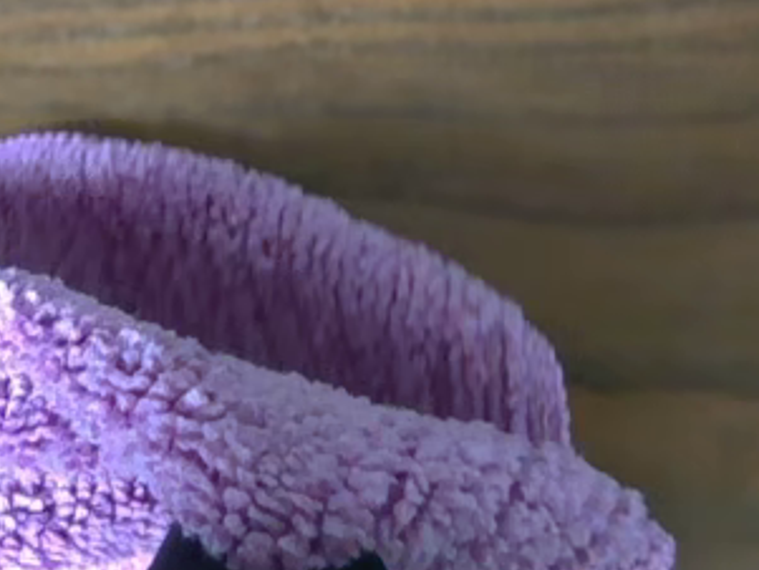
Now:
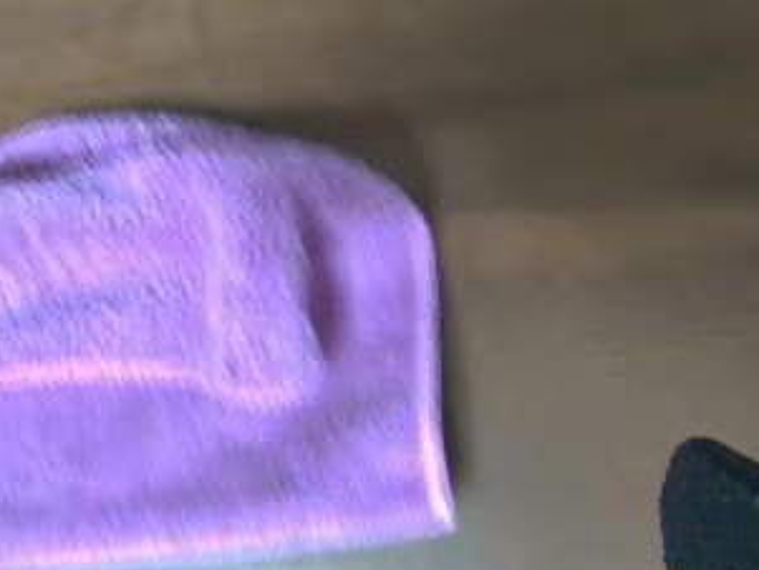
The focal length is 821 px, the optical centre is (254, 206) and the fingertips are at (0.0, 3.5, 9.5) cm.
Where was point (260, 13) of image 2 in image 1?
out of view
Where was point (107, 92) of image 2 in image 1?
[151, 87]
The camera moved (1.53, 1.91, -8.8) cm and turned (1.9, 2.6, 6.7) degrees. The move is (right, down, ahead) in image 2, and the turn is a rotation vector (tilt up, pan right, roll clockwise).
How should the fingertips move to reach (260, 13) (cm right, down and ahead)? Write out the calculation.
In image 1: out of view, so can't triangulate
Depth by eye ≈ 23.6 cm
Right of the camera = (x - centre x) * depth / focal length = (260 - 254) * 23.6 / 821 = 0.2 cm
Down from the camera = (y - centre y) * depth / focal length = (13 - 206) * 23.6 / 821 = -5.5 cm
From the fingertips = (right, down, depth) - fingertips = (0.2, -5.5, 23.6) - (0.0, 3.5, 9.5) = (0.2, -9.0, 14.1) cm
Between the fingers? no
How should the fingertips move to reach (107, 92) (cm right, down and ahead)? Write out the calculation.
In image 1: (151, 87)
Lens distortion: small
Corrected for the turn = (151, 87) rotated by (-1.9, -2.6, -6.7) degrees = (102, 129)
Parallax in y = 129 - 92 = 37 px
Pixels from centre = 129 - 206 = -77 px
Depth = (focal length * move down - pixels from centre * move ahead) / parallax = (821 * 1.91 - (-77) * (-8.8)) / 37 = (1568.11 - 677.6) / 37 = 890.51 / 37 = 24.1 cm
Right of the camera = (x - centre x) * depth / focal length = (107 - 254) * 24.1 / 821 = -4.3 cm
Down from the camera = (y - centre y) * depth / focal length = (92 - 206) * 24.1 / 821 = -3.3 cm
From the fingertips = (right, down, depth) - fingertips = (-4.3, -3.3, 24.1) - (0.0, 3.5, 9.5) = (-4.3, -6.8, 14.6) cm
Between the fingers? no
